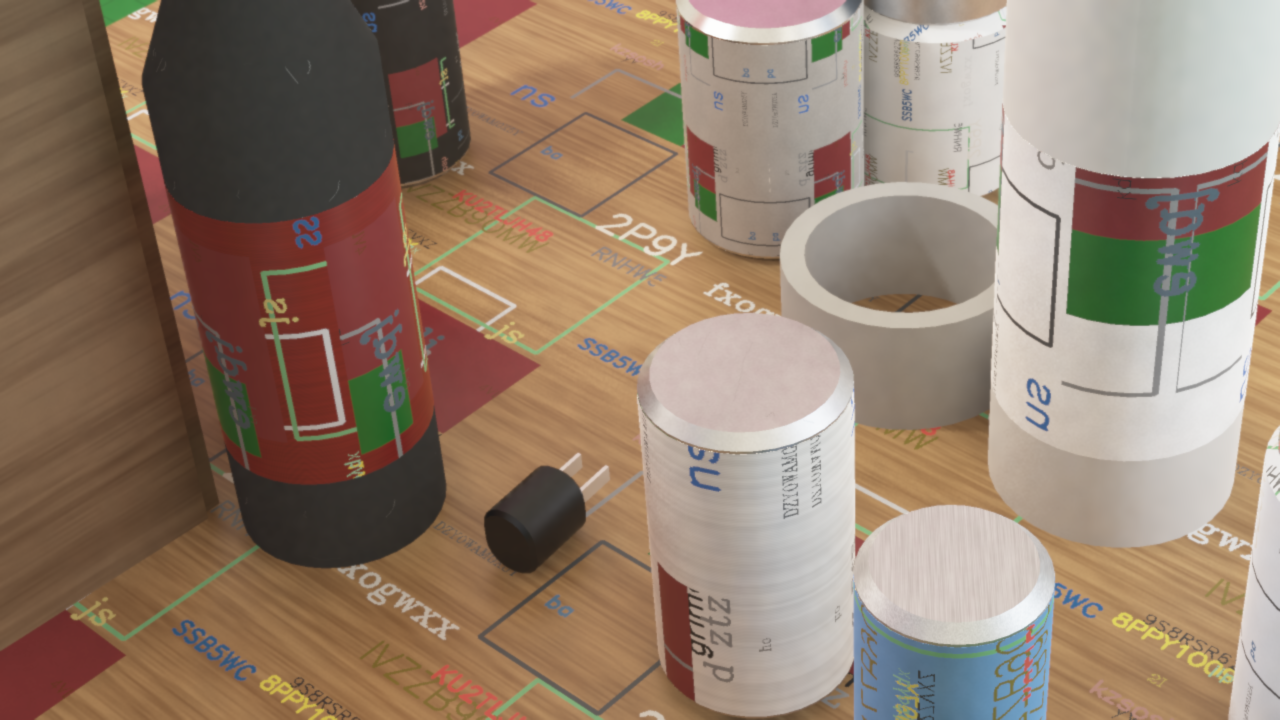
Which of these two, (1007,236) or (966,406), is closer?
(1007,236)

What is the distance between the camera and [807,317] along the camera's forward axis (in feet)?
2.765

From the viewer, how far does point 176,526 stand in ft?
2.710

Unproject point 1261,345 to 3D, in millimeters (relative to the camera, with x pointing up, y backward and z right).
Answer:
(6, -876, 240)

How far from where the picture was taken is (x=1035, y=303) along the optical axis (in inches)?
29.48

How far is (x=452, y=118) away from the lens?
992mm

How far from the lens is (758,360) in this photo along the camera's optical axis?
693 mm

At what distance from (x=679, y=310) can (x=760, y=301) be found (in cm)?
3.3

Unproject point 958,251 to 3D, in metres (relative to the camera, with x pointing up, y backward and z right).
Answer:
(0.043, -0.894, 0.125)

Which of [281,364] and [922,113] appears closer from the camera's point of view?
[281,364]

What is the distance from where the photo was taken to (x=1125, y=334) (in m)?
0.736

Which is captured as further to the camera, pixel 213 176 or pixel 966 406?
pixel 966 406

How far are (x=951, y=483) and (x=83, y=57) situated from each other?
1.113 feet

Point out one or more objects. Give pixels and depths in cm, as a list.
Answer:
- can (750, 512): 68.1 cm

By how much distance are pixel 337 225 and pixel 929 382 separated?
0.777 feet

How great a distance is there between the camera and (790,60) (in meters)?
0.877

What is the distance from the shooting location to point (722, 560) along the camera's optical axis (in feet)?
2.279

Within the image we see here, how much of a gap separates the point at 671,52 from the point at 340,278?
0.376 meters
